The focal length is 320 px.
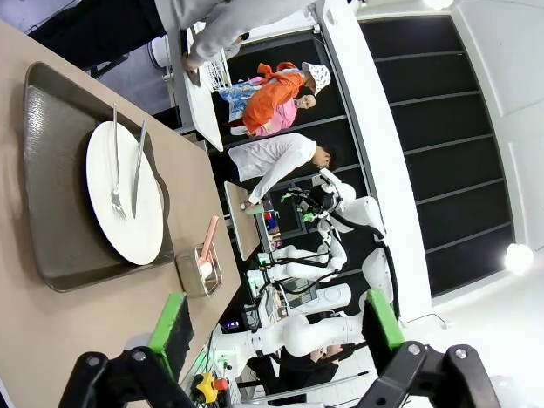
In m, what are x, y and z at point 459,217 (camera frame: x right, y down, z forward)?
(3.023, 0.204, 4.490)

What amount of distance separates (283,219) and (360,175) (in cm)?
134.0

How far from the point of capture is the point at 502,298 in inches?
152.06

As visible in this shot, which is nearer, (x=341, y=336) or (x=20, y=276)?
(x=20, y=276)

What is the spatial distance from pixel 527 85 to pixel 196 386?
17.104 feet

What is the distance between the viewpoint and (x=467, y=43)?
14.054 ft

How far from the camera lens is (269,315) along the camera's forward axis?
2.487m

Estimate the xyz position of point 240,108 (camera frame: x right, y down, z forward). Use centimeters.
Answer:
(-22.9, -68.9, 221.2)

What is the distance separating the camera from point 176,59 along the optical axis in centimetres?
126.5

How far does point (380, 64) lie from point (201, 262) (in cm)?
483.9

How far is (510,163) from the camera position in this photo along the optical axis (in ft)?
13.711

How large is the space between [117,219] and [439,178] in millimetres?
4970

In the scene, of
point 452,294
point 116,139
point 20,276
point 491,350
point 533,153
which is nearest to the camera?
point 20,276

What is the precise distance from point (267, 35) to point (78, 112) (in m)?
4.971

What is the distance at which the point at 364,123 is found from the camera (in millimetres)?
4533

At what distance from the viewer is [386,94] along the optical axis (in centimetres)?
452.4

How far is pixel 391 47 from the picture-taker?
4.516m

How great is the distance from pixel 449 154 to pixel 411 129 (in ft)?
2.468

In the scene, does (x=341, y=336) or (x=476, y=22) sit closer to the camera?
(x=341, y=336)

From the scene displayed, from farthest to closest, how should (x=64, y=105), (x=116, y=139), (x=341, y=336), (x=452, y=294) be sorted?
(x=452, y=294), (x=341, y=336), (x=116, y=139), (x=64, y=105)

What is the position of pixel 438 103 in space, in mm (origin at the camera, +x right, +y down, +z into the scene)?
(2678, -1639, 4471)

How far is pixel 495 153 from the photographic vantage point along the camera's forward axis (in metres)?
4.411

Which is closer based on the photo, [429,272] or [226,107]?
[226,107]
